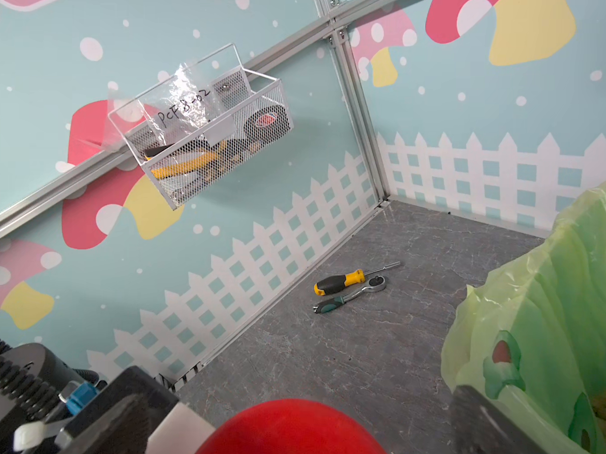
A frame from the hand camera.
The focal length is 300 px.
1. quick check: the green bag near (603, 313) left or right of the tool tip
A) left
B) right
B
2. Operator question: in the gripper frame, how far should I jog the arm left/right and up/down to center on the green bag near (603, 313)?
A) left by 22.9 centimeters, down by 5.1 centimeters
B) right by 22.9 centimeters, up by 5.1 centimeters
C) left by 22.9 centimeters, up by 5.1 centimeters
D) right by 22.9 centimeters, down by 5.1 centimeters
D
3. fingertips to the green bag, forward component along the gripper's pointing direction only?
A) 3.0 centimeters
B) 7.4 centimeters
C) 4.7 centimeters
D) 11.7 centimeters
D
